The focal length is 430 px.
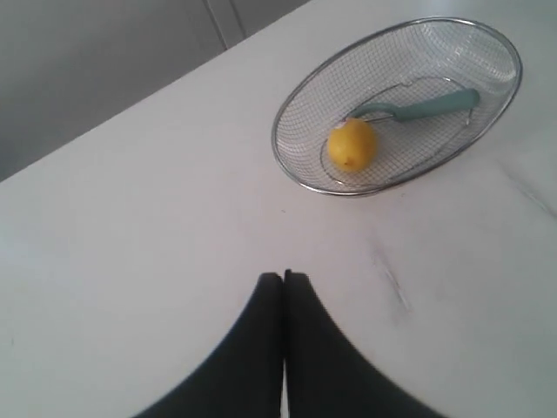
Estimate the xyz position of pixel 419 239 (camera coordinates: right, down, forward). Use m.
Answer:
(0.152, 0.054, 0.460)

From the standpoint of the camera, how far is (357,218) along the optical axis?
1.627 feet

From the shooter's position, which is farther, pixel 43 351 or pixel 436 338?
pixel 43 351

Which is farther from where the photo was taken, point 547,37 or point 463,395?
point 547,37

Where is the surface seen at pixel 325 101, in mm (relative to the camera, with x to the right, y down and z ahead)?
(66, -119, 578)

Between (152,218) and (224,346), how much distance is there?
51.6cm

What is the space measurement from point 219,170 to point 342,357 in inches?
20.69

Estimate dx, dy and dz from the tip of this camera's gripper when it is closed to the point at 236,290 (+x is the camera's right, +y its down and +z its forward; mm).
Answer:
(-47, 81, 362)

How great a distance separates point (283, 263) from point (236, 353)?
1.355ft

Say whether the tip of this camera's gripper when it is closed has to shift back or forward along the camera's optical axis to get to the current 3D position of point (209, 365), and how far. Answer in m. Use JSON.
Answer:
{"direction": "back", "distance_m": 0.046}

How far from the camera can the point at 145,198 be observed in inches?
23.43

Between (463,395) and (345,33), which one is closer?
(463,395)

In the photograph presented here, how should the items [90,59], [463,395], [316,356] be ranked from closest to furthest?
[316,356] → [463,395] → [90,59]

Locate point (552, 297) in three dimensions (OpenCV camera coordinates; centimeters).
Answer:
(25.0, 9.8, 39.3)

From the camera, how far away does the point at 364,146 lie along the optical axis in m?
0.481

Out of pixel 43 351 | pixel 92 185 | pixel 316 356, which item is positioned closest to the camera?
pixel 316 356

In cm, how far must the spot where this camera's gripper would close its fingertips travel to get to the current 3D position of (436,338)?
33.5

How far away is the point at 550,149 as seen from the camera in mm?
469

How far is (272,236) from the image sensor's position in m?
0.510

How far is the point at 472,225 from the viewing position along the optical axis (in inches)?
17.85

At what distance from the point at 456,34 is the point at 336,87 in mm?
156

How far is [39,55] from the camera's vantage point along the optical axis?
2.837 feet

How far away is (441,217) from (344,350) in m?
0.423

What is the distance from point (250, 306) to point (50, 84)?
0.973 m

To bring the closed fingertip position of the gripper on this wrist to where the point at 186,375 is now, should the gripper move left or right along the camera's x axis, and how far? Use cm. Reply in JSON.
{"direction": "left", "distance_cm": 9.4}

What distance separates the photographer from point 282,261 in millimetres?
488

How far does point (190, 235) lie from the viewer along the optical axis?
0.540 meters
